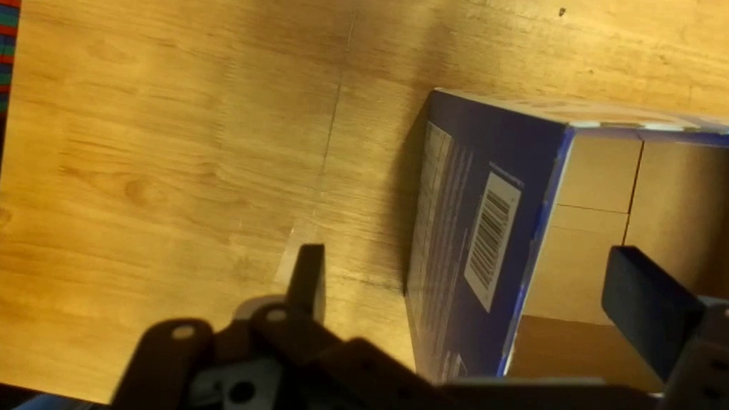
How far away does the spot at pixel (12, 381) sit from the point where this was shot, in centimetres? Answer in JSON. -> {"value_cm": 41.1}
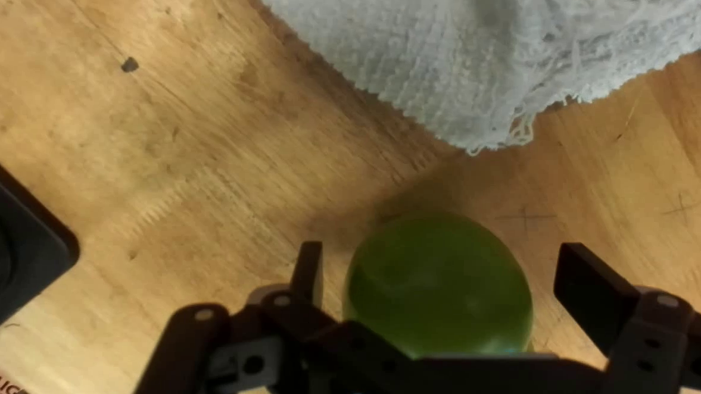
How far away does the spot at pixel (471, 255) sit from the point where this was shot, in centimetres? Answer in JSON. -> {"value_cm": 14.0}
